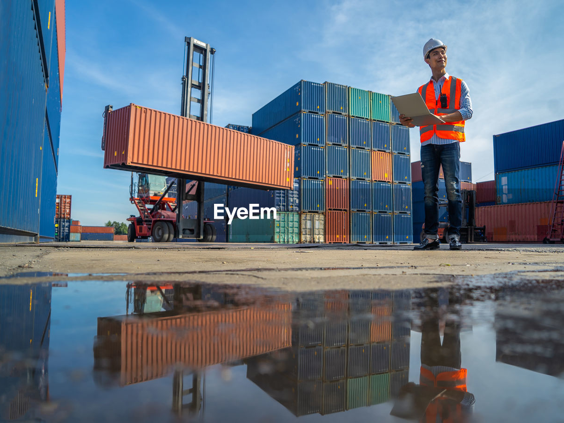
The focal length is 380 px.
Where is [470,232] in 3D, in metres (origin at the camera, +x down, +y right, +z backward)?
(1.10, 9.95, -19.95)

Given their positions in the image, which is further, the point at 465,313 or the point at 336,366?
the point at 465,313

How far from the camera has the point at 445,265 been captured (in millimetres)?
2493

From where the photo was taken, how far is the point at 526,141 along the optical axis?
25.6m

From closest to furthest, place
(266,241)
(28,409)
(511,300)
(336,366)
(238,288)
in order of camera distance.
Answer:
(28,409) < (336,366) < (511,300) < (238,288) < (266,241)

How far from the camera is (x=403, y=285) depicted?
1.47m

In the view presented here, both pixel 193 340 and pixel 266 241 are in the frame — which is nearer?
pixel 193 340

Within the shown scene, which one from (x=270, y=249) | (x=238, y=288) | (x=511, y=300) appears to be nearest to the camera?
(x=511, y=300)

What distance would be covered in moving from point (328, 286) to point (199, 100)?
1499 centimetres

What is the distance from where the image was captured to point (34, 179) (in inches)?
339

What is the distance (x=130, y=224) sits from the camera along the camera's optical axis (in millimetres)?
17378

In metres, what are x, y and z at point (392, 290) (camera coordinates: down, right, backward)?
(0.28, 0.39, -1.33)

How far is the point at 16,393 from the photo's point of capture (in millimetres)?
446

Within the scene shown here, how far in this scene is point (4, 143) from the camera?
5.31 metres

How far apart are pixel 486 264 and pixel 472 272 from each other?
2.19 ft

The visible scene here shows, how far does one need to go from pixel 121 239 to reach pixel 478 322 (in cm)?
6165

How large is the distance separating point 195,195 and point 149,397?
1537cm

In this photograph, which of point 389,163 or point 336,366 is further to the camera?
point 389,163

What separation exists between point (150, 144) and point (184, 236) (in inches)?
143

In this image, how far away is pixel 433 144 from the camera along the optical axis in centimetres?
548

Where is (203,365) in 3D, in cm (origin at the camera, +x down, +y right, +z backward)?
(23, -12, -57)

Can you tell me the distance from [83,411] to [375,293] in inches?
38.4

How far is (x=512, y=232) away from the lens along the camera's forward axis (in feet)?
73.0
